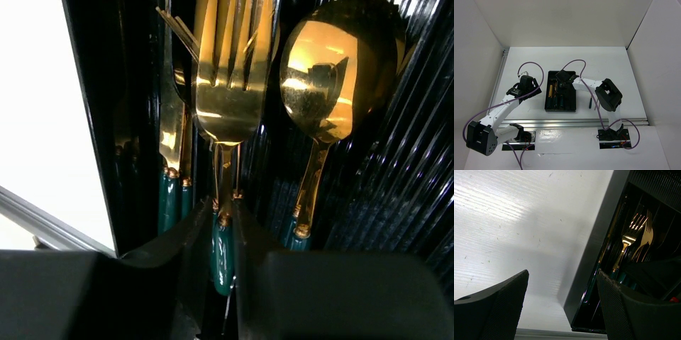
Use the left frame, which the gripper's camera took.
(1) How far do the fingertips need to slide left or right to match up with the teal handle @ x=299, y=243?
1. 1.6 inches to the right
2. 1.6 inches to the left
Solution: 1
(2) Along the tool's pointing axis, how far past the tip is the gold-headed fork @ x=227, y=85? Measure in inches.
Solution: 0.5 inches.
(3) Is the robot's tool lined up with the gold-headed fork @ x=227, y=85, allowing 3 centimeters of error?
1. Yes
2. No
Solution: 2
